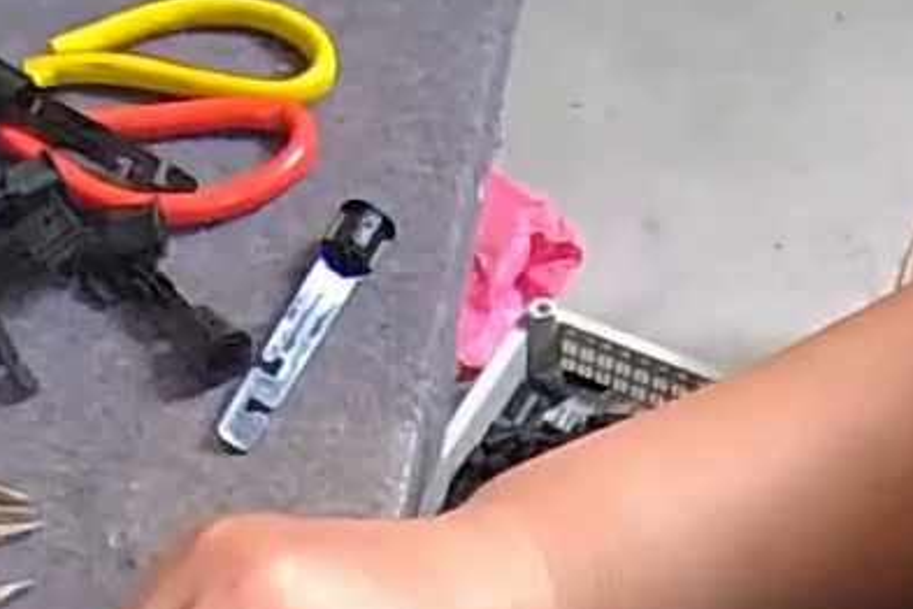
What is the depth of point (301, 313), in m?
0.367
